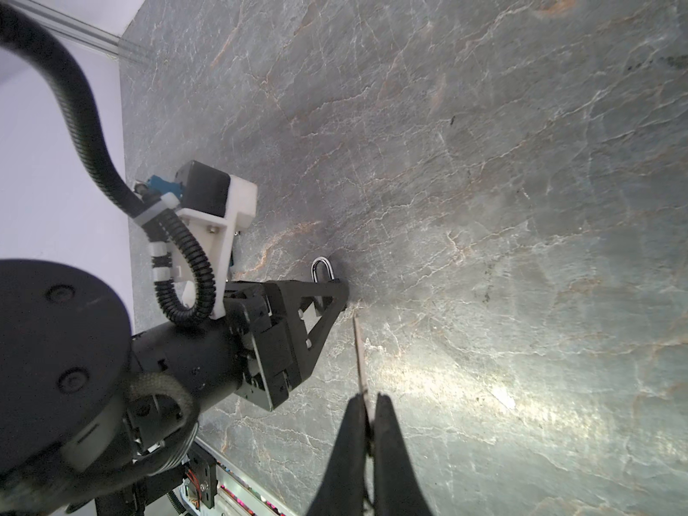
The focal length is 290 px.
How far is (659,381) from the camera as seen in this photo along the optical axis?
13.3 cm

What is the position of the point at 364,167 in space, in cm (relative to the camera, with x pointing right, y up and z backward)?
(1.8, 7.2, -24.2)

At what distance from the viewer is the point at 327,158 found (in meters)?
0.269

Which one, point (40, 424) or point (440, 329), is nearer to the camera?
point (40, 424)

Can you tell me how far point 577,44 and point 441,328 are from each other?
0.177 m

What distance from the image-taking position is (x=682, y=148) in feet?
0.398

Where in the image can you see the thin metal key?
(359, 353)

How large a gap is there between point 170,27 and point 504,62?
0.541m

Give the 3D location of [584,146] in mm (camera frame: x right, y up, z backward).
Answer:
(131, 57, -145)

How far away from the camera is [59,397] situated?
0.300 feet

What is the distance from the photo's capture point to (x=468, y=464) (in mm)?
200

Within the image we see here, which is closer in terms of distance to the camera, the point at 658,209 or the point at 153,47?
the point at 658,209

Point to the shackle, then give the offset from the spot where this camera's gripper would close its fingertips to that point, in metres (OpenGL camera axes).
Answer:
[320,269], offset (-0.028, 0.038, -0.189)

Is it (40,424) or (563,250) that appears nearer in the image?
(40,424)

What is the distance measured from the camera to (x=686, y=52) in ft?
0.386

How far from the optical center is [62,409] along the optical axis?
0.297 ft

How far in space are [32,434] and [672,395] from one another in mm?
247

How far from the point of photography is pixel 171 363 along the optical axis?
166mm

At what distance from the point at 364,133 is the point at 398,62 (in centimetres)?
5.4
